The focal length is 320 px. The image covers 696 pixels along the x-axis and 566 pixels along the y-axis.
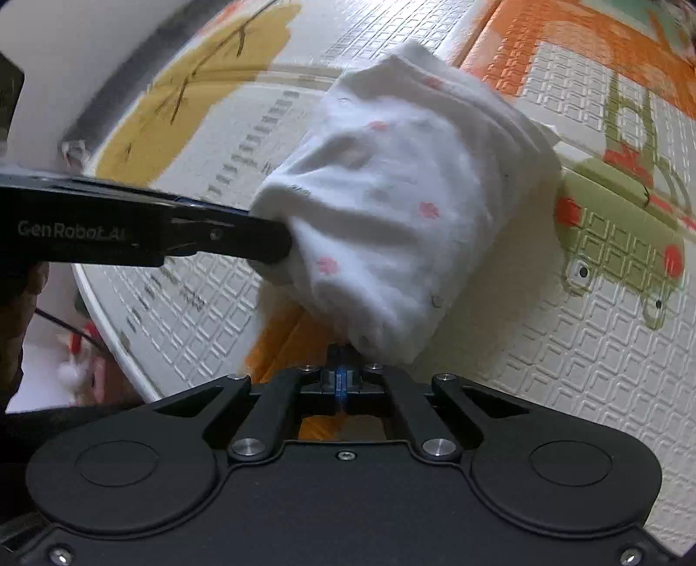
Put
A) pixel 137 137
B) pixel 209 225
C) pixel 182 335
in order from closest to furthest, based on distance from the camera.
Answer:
pixel 209 225 < pixel 182 335 < pixel 137 137

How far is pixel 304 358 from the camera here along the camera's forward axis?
0.18m

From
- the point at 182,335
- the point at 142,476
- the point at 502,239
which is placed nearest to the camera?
the point at 142,476

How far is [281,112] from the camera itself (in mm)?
253

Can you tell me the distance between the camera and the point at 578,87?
0.18 meters

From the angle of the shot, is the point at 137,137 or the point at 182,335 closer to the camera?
the point at 182,335

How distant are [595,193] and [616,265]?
1.93 inches

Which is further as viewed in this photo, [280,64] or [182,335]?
[280,64]

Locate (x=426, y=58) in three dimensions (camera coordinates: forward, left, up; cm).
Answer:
(14.5, -4.4, 11.9)

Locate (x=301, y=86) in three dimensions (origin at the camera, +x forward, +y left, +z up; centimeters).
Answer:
(25.9, 4.1, 17.4)

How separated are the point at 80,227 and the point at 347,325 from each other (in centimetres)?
10.4

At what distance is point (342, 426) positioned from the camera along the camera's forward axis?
160 millimetres

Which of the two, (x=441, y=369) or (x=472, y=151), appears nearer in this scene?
(x=472, y=151)

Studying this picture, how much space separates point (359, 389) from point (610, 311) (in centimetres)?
14.9

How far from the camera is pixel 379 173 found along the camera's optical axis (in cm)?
13.7

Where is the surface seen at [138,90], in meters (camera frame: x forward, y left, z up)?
(1.070, 0.939, 0.845)

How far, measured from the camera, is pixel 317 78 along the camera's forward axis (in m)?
0.26

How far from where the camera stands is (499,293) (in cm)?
16.1

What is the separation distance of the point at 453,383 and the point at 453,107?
0.12 m

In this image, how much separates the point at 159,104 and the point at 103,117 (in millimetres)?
1062

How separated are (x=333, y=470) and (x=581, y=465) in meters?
0.05

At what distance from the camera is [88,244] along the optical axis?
2.90 inches

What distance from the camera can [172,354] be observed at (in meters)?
0.21
